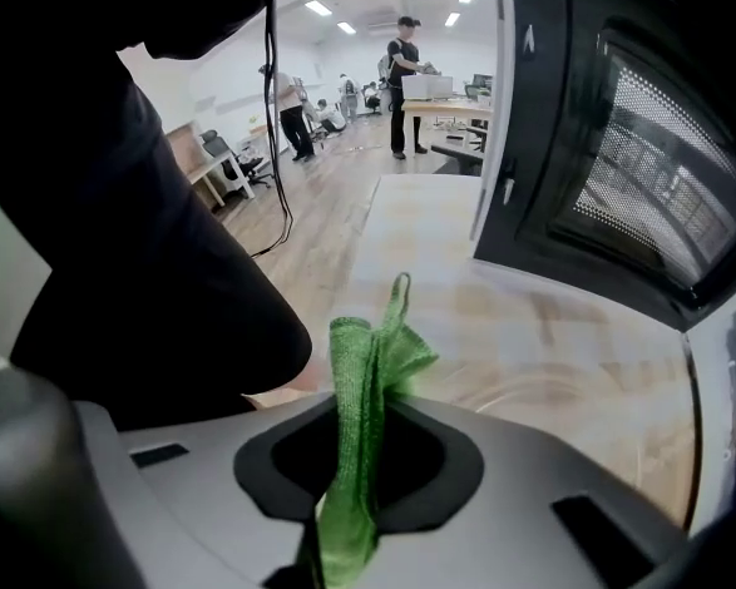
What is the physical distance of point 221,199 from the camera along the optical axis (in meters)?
2.662

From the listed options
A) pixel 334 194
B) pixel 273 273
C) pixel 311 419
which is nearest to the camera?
pixel 311 419

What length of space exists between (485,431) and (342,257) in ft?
4.470

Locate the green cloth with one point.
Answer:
[376, 351]

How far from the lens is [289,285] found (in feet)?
4.287

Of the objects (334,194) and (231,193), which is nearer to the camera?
(334,194)

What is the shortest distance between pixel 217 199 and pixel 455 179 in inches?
155.04

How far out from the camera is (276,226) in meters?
1.822

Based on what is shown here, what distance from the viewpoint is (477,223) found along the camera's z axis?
162 millimetres

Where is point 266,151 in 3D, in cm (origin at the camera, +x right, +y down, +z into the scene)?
(-186.4, -270.2, 280.1)

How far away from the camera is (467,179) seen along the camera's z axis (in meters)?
0.290

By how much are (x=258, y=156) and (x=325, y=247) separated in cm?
267.2

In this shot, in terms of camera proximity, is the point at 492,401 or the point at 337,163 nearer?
the point at 492,401

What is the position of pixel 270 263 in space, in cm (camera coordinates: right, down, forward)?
(-82.6, -26.5, 148.7)

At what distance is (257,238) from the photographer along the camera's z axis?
1.771 m

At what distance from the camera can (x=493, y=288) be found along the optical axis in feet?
0.545

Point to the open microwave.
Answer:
[621,156]

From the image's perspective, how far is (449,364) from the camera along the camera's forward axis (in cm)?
13.6

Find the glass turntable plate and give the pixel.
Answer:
[559, 386]

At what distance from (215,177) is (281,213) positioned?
6.968ft
